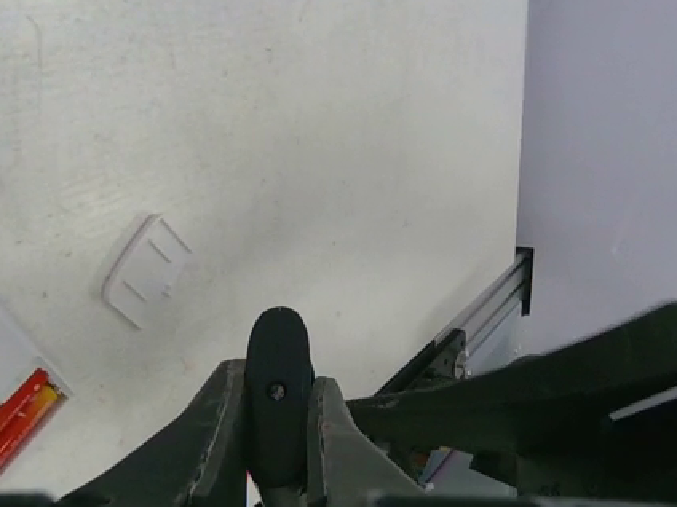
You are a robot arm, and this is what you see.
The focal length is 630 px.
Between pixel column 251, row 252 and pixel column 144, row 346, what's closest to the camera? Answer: Pixel column 144, row 346
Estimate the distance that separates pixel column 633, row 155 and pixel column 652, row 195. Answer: 4.8 cm
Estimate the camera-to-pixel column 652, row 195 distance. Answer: 70.2 cm
